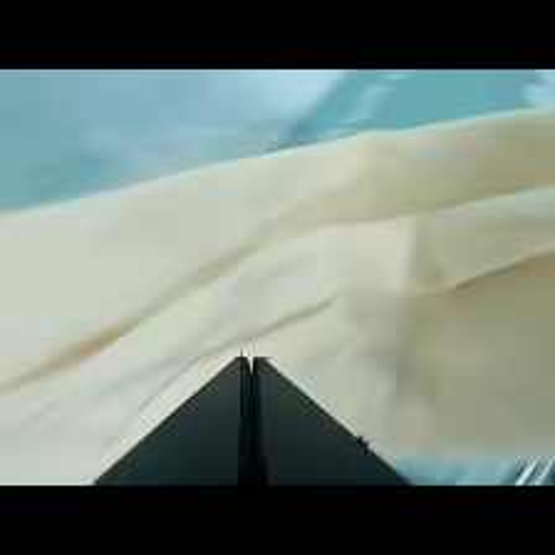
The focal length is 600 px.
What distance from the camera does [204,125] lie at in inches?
9.88

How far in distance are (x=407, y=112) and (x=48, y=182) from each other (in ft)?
0.63

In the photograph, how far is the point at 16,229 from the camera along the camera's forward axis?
0.22 meters

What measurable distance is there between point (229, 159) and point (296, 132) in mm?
38

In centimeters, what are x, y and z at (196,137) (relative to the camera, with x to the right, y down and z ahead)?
(-2.6, -6.3, 25.0)

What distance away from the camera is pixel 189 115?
24.6 cm

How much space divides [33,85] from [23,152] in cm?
2.4

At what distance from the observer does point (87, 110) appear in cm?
22.3

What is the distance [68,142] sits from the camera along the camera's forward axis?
221mm

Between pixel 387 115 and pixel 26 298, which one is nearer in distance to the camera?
pixel 26 298

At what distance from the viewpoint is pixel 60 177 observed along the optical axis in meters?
0.22

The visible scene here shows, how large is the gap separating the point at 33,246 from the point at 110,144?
0.05 m

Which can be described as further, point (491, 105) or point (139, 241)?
point (491, 105)

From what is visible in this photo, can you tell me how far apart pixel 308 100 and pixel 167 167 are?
0.08 metres

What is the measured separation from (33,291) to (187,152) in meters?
0.08

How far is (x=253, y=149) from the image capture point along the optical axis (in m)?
0.27

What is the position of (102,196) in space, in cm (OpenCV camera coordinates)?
(-6.1, -3.5, 23.2)

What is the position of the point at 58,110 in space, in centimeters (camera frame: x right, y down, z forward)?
(-7.3, -6.5, 21.7)

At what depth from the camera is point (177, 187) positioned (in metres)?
0.25

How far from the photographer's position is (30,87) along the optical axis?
0.689 feet

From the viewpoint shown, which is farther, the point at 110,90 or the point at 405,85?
the point at 405,85
